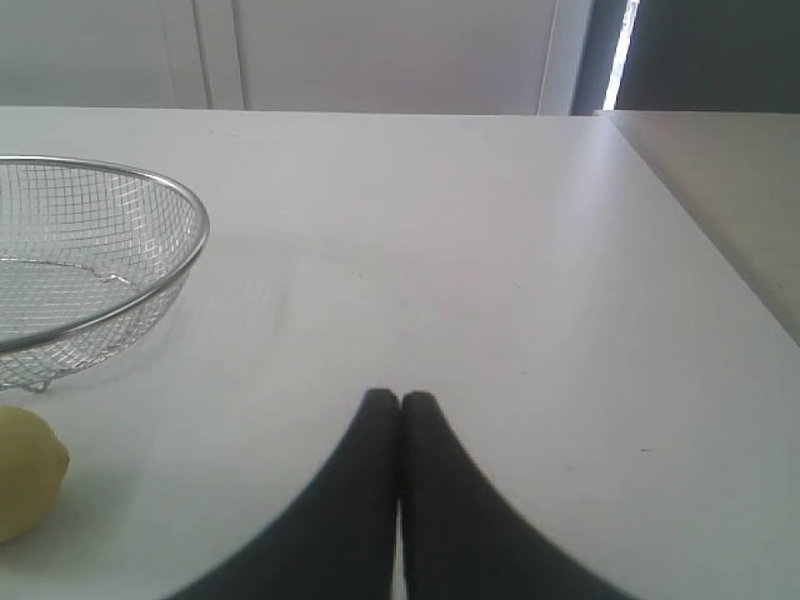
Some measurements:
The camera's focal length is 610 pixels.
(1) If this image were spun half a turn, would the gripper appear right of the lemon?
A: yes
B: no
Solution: B
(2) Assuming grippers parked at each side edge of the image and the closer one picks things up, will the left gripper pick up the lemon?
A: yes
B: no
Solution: A
